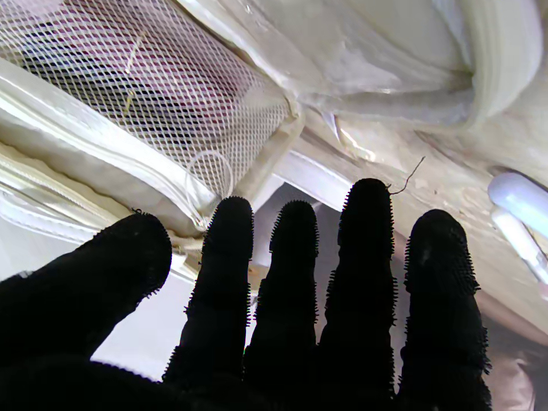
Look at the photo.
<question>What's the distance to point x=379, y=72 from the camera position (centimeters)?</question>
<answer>11.8</answer>
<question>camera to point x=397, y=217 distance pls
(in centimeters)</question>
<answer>37.9</answer>
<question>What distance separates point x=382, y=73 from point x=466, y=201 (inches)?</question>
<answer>4.7</answer>
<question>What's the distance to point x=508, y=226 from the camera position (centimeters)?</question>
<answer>16.5</answer>
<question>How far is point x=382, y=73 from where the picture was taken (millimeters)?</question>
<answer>118</answer>
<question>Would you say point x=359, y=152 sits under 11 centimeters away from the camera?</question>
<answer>no</answer>
